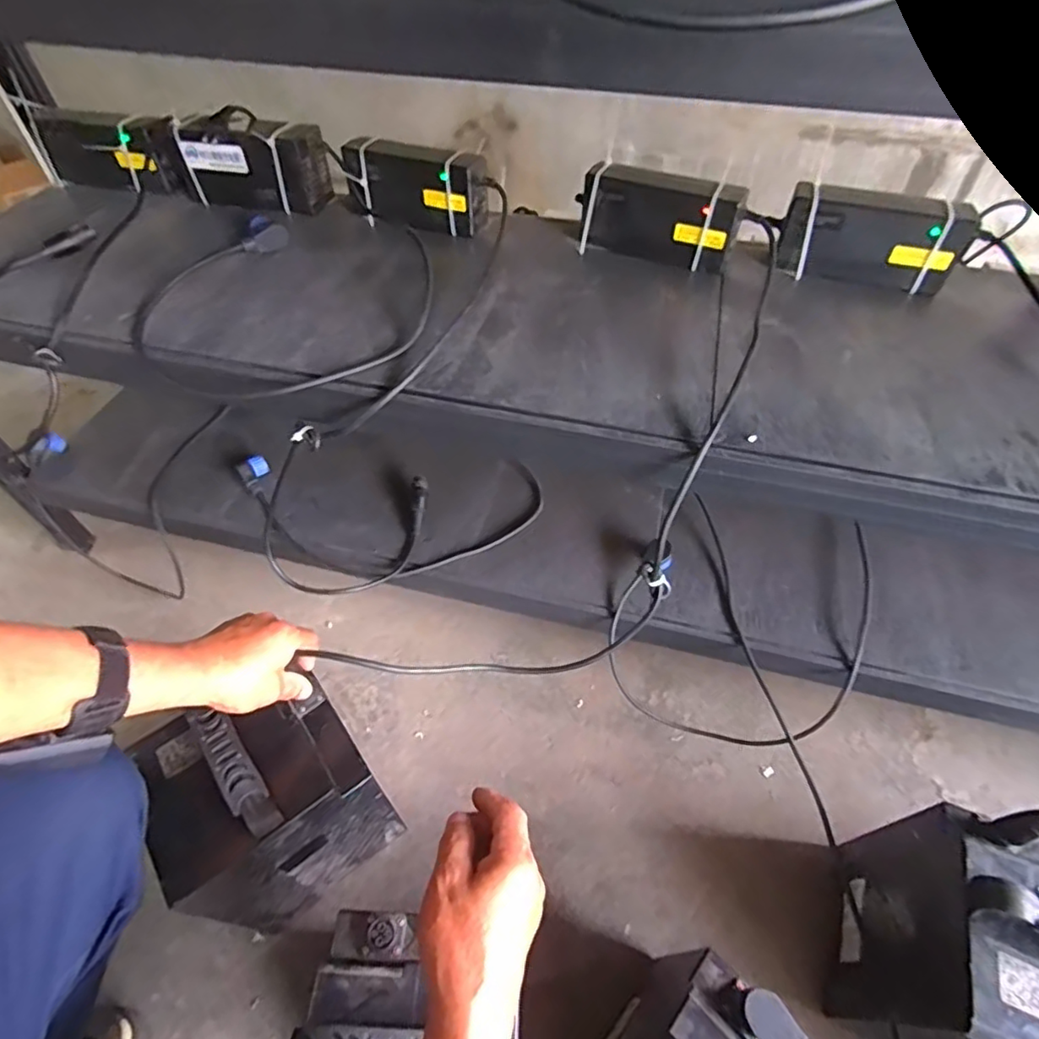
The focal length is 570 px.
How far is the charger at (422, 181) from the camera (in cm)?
71.4
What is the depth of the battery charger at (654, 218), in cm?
65.7
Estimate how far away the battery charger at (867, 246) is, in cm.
62.2
